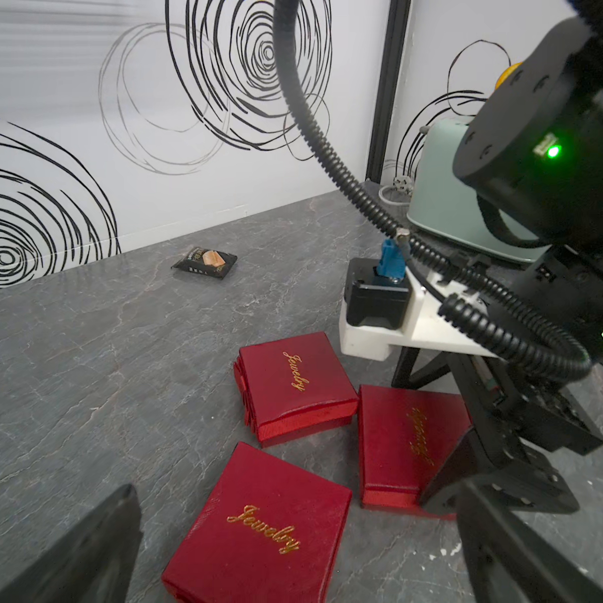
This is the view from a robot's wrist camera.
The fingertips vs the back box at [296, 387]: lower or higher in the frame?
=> In the frame, the fingertips appear lower than the back box at [296, 387].
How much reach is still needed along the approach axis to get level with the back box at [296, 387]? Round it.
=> It's 0.16 metres.
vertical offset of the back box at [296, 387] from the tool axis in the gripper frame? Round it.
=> It's 0.10 metres down in the gripper's frame.
